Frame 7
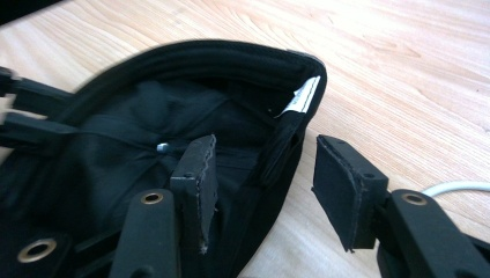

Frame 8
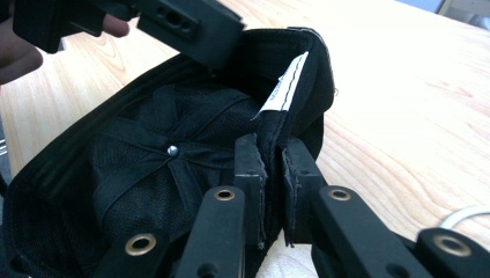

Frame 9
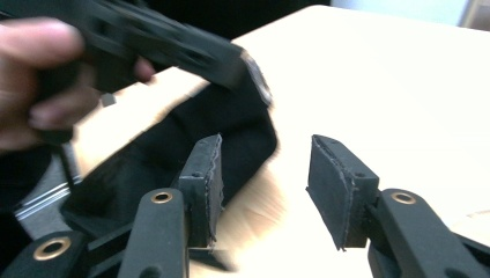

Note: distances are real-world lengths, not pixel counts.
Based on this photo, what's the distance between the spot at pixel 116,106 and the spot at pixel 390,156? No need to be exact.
Somewhere around 408 mm.

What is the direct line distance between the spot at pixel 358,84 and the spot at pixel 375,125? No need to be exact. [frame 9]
It's about 87 mm.

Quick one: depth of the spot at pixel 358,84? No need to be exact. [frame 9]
It's 347 mm away.

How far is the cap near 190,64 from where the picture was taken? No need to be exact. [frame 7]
Estimated at 193 mm.

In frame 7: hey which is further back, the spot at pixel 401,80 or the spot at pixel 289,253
The spot at pixel 401,80 is the more distant one.

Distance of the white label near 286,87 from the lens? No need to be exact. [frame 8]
Looks like 107 mm.

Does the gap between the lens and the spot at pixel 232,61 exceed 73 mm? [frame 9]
yep

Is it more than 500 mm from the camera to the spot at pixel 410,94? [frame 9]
nope

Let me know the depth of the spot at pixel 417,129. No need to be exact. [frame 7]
Estimated at 201 mm.

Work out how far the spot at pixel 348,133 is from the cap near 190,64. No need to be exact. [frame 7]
Approximately 136 mm.

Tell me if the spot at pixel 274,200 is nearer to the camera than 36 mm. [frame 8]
nope

